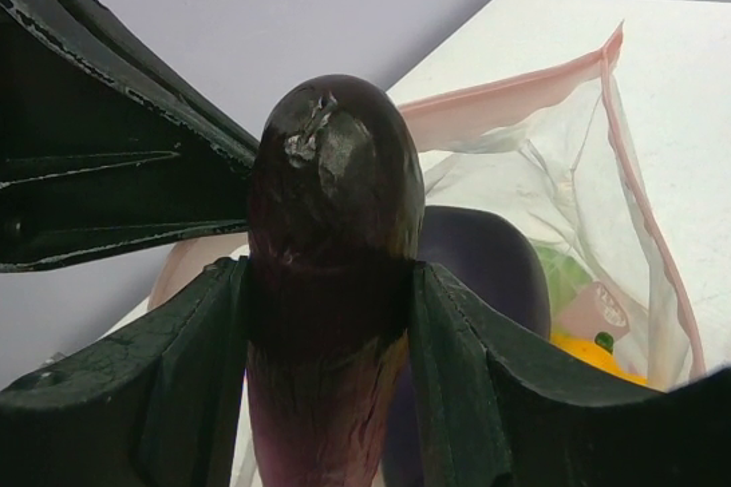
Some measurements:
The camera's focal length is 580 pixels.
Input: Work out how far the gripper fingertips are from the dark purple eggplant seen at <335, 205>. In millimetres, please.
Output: ~32 millimetres.
